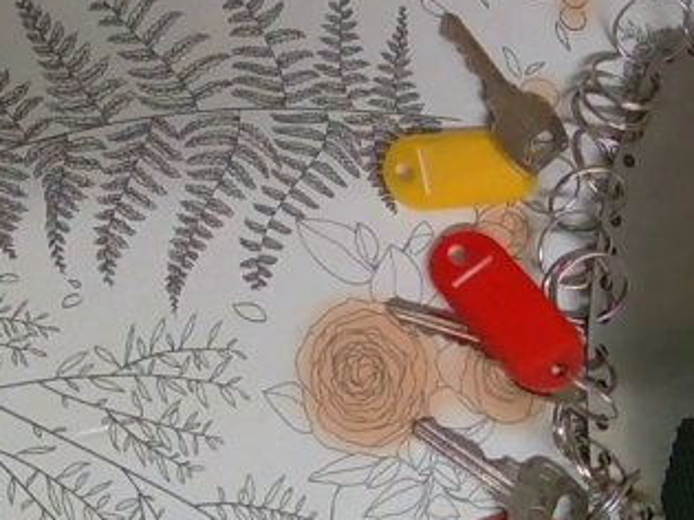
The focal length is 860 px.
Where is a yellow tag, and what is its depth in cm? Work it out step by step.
Pixel: (446, 170)
Edges: (383, 176), (513, 164)
Span in the image = sqrt((513 - 383)**2 + (176 - 164)**2) = 131 px
Physical span ~ 3.9 cm
Depth = focal length * physical span / span in the image = 860 * 3.9 / 131 = 25.6 cm
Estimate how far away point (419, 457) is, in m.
0.229
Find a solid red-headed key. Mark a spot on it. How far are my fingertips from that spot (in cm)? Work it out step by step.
Where the fingertips would meet: at (246, 465), depth ~ 9.4 cm
Solid red-headed key: at (523, 331), depth ~ 22.8 cm
Ahead = object depth - fingertip depth = 22.8 - 9.4 = 13.4 cm
Right of the fingertips ~ 7.6 cm
Down from the fingertips ~ 1.4 cm
Straight-line distance = sqrt(ahead**2 + right**2 + down**2) = sqrt(13.4**2 + 7.6**2 + 1.4**2) = 15.5 cm
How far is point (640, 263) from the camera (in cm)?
25.5
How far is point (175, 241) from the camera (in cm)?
22.8
